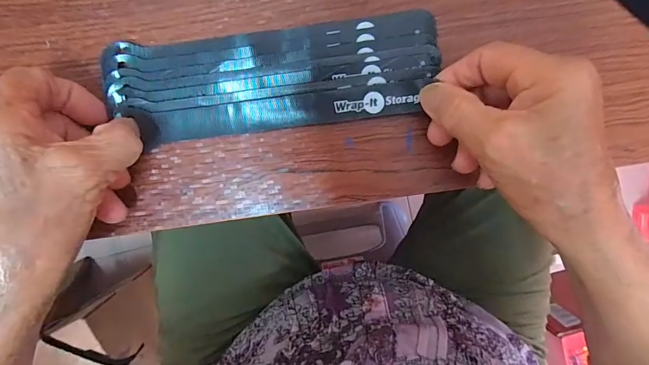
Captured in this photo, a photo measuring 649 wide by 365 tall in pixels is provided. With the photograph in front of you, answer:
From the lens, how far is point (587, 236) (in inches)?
6.59

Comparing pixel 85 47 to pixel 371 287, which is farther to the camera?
pixel 371 287

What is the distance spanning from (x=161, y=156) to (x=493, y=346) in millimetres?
308

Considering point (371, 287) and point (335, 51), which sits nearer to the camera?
point (335, 51)

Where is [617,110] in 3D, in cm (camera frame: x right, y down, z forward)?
(19.4, -4.8, 23.7)

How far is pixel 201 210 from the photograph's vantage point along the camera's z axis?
240mm

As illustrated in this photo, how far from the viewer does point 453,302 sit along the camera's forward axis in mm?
343

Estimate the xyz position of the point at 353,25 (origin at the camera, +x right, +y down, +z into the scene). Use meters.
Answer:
(0.018, -0.097, 0.224)

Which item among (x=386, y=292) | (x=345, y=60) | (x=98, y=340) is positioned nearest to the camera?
(x=345, y=60)

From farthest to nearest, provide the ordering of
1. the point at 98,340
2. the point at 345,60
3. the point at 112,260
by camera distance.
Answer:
the point at 112,260 → the point at 98,340 → the point at 345,60

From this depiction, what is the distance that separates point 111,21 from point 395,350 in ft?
0.915

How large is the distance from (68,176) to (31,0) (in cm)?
13.5

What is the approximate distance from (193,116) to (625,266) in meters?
0.244

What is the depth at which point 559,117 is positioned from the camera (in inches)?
6.26

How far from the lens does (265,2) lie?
228mm

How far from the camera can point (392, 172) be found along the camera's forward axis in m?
0.239

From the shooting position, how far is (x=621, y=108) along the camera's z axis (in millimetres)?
236

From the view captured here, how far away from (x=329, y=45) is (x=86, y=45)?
0.150 metres

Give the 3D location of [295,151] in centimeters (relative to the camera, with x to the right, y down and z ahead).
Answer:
(-1.9, -2.1, 24.1)

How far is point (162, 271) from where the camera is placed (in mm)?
345

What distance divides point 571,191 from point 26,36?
0.314 meters

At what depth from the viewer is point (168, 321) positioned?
13.99 inches

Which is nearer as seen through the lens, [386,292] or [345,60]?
[345,60]
